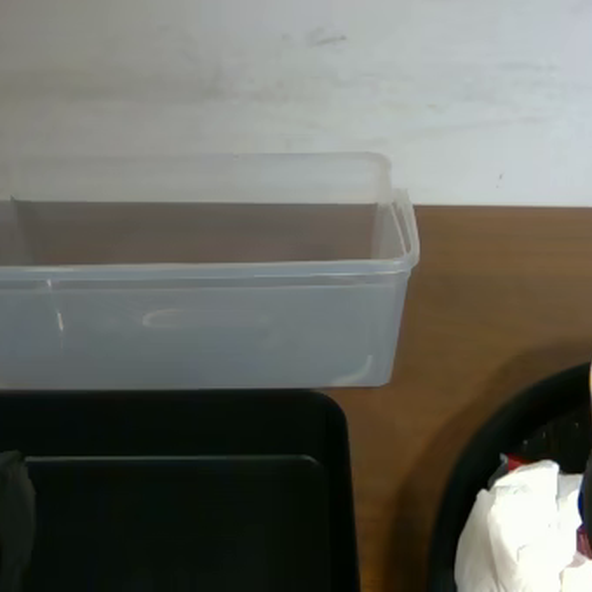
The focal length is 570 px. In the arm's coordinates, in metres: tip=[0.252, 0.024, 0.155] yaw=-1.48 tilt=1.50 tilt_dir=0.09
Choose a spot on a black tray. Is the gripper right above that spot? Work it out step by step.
Black tray: at (192, 481)
Going straight down, the gripper lands: below the image
Offset right in the image ≈ -0.065 m
Offset up in the image ≈ 0.138 m
Image right, in the arm's axes = (cos(yaw), sin(yaw)) = (cos(-1.48), sin(-1.48)) = (0.091, -0.996)
Image up, in the arm's axes = (-sin(yaw), cos(yaw)) = (0.996, 0.091)
Move = offset right × image right + offset up × image up = -0.065 × (0.091, -0.996) + 0.138 × (0.996, 0.091) = (0.132, 0.077) m
New position = tip + move = (0.252, 0.024) + (0.132, 0.077) = (0.384, 0.101) m
Length of the move = √(0.132² + 0.077²) = 0.153 m
Lined up (within 0.02 m)? 0.153 ≥ 0.02, so no
